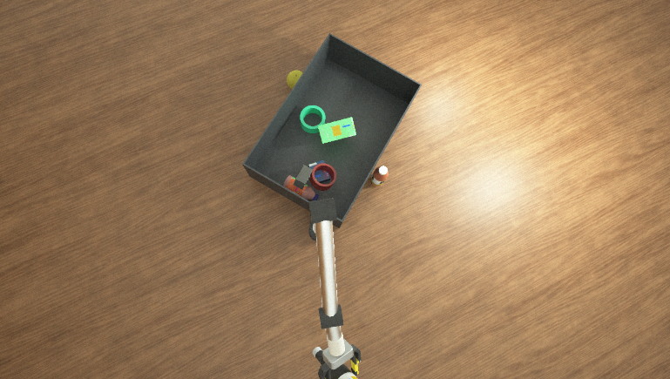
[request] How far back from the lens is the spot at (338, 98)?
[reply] Around 1.64 m.
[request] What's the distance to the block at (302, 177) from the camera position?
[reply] Around 1.42 m.
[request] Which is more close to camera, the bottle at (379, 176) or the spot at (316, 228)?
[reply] The spot at (316, 228).
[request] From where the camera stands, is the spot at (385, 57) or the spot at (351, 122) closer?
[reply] The spot at (351, 122).
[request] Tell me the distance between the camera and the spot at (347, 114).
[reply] Around 1.63 m.
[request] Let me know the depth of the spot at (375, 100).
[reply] Around 1.65 m.
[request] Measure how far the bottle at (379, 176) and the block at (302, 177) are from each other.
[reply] Around 0.28 m.
